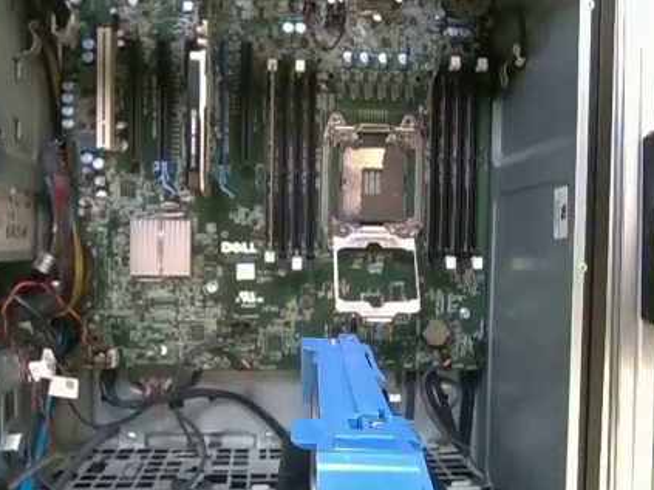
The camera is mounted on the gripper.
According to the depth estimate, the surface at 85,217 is 45.2 cm from the camera.
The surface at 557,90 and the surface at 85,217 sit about 33.5 cm from each other.
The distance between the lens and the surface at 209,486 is 39.3 cm.
